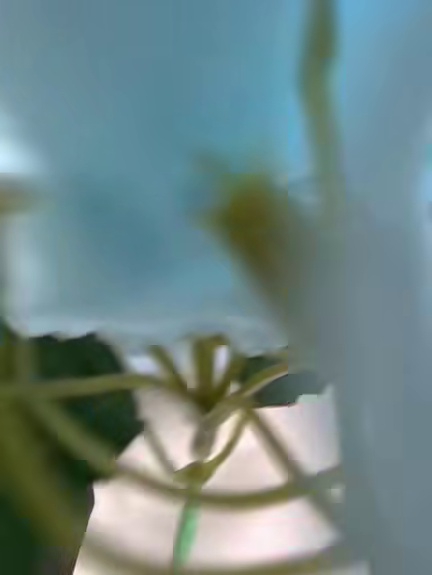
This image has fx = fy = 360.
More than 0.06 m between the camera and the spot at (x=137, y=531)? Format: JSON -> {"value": true}
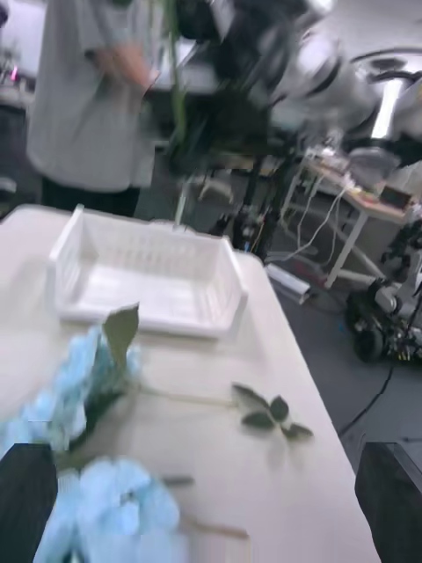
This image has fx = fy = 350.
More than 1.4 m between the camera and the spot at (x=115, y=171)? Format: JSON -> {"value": false}
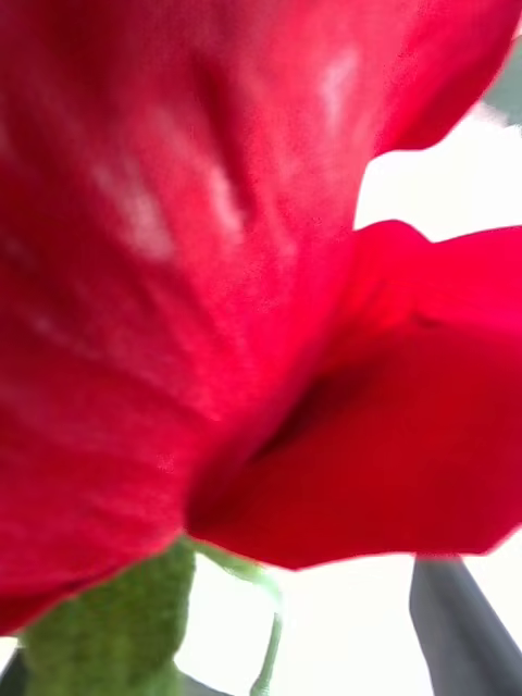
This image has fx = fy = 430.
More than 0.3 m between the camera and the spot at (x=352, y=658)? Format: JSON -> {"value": false}
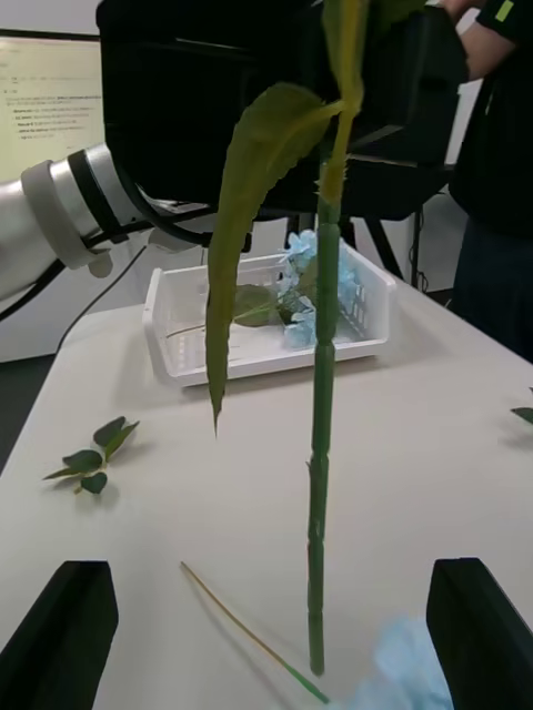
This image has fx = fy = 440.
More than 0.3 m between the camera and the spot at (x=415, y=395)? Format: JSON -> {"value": true}
